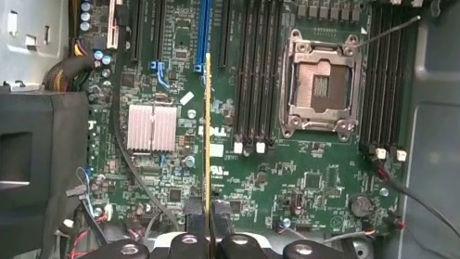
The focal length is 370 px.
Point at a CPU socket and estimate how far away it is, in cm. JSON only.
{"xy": [320, 89], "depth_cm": 34.7}
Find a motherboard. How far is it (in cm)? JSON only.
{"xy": [285, 10], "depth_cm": 34.5}
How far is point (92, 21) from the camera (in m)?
0.337
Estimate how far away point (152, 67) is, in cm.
32.8
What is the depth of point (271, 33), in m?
0.343
